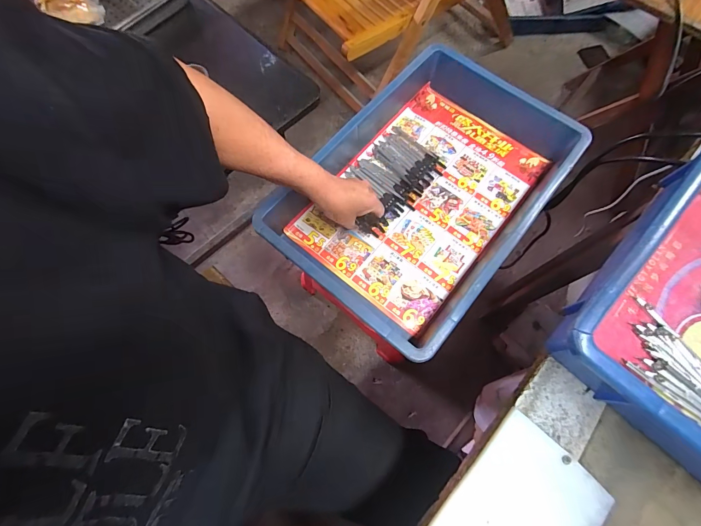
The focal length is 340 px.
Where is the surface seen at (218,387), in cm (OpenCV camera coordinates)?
(-9.6, 9.1, 24.6)

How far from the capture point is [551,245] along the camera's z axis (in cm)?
98.3

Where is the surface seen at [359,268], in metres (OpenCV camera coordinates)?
(0.014, 0.008, 0.502)

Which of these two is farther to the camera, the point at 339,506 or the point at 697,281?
the point at 339,506

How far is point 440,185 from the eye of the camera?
54.6 centimetres

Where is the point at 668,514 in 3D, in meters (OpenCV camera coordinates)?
(0.249, 0.197, 0.264)

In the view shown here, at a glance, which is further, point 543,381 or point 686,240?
point 686,240

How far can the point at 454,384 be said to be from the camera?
0.840 meters

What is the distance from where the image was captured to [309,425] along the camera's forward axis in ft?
1.230

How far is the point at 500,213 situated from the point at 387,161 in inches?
7.75

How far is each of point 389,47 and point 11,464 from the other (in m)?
1.260

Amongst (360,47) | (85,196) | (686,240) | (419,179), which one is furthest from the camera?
(360,47)

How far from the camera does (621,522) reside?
0.261m

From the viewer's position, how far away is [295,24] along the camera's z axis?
1161mm

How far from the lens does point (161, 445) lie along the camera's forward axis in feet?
0.618

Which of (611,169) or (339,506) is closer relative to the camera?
(339,506)

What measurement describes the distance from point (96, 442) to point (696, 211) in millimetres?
512

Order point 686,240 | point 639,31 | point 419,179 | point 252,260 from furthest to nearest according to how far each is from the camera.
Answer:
point 639,31 → point 252,260 → point 419,179 → point 686,240

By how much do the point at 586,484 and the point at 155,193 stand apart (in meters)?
0.374

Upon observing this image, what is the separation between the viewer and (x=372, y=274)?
499 millimetres

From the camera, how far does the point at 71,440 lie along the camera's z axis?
14.6 cm

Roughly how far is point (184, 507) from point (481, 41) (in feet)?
5.045

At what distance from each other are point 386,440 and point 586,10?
1.488 m
